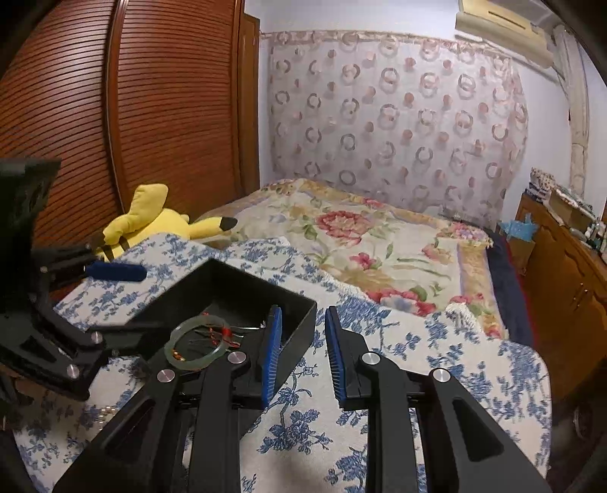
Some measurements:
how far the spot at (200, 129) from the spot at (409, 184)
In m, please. Roughly 1.59 m.
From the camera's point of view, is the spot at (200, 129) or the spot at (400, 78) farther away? The spot at (400, 78).
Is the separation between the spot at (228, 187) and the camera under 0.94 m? Nope.
